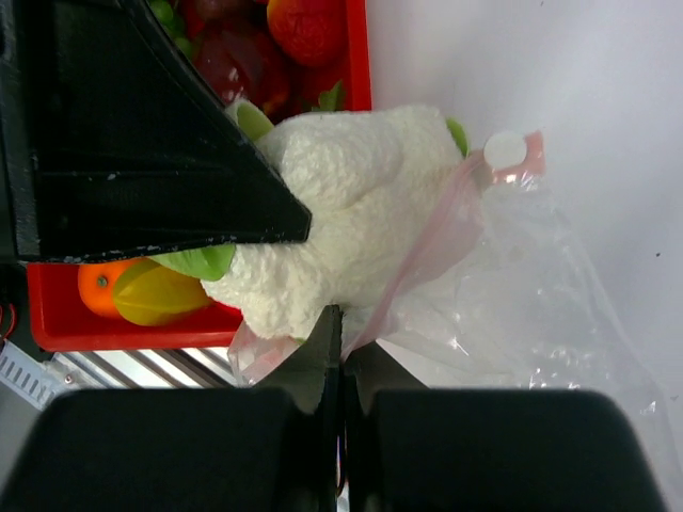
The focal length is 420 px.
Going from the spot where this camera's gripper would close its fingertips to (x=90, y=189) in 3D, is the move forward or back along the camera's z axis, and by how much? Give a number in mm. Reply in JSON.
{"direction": "back", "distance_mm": 41}

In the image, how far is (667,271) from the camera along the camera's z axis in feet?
1.115

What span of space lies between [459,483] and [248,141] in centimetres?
11.2

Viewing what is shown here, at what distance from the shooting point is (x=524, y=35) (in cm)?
35.0

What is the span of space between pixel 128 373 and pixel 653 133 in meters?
0.525

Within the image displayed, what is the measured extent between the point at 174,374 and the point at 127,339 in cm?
9.5

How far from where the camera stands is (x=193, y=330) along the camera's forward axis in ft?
1.073

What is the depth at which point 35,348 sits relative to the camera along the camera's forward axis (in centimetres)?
43.0

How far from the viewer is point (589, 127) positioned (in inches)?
13.57

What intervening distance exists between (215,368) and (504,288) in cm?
27.7

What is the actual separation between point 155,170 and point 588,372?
368 millimetres

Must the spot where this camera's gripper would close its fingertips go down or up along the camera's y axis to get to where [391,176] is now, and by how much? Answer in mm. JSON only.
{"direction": "up", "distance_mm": 49}

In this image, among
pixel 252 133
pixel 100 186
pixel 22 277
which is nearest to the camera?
pixel 100 186

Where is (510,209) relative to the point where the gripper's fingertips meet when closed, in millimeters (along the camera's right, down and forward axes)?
(132, -60, 181)

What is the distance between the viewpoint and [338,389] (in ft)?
0.266

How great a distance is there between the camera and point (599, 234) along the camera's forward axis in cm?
34.7

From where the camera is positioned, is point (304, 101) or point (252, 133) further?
point (304, 101)

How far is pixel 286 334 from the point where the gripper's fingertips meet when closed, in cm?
2.4

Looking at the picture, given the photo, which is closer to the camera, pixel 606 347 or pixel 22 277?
pixel 606 347

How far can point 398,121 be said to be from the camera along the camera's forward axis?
0.491 ft

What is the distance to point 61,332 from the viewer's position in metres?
0.347

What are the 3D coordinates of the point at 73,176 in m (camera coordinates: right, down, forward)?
(-0.067, -0.021, 0.102)

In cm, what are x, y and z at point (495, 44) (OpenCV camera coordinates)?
(12.8, -18.5, 35.4)

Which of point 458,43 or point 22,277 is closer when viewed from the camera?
point 458,43

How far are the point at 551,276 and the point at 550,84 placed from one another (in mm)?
161

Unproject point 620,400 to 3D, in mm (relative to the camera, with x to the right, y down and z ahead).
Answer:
(231, 118, 347)

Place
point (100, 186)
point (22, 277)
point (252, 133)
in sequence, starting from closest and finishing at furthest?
point (100, 186) < point (252, 133) < point (22, 277)
